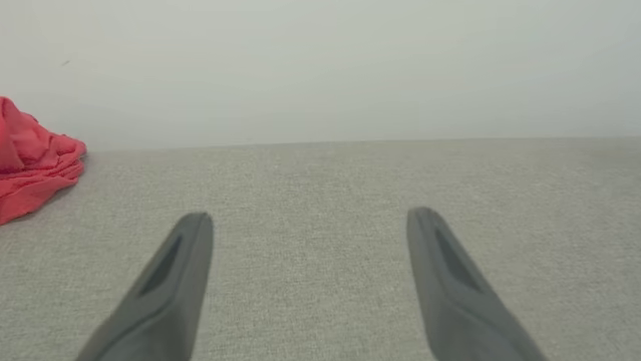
The distance between the lens and the spot at pixel x=248, y=225 is 34.3 centimetres.
The distance between the lens and the spot at pixel x=639, y=245 is 33.0 centimetres.
The distance between the lens and the spot at pixel x=231, y=296 is 28.0 centimetres.
